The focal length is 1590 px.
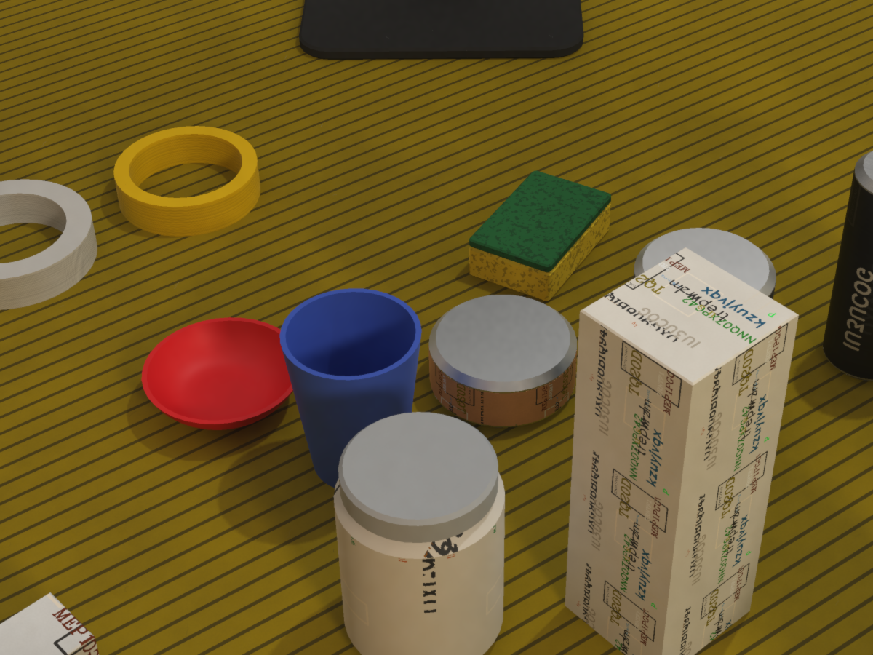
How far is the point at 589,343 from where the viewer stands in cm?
68.4

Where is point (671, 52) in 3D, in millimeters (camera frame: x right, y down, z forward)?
(180, -210, 1217)

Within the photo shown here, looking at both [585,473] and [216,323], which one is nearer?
[585,473]

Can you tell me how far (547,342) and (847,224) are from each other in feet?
0.59

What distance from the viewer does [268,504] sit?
2.825 feet

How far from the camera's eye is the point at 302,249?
1035 millimetres

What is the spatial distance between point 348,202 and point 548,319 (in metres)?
0.21

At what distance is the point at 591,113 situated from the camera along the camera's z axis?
115.4cm

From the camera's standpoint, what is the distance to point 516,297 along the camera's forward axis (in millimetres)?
938

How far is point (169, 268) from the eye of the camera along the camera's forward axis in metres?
1.02

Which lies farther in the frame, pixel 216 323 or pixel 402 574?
pixel 216 323

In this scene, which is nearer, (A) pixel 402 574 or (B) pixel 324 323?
(A) pixel 402 574

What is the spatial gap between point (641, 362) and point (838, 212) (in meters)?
0.44

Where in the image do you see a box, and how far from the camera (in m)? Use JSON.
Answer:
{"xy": [674, 454], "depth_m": 0.672}

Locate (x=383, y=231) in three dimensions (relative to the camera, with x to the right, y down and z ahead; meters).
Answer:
(-0.035, -0.064, 1.049)

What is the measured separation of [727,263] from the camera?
2.745ft

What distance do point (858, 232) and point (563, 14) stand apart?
441 millimetres

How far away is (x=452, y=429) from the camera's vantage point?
745 mm
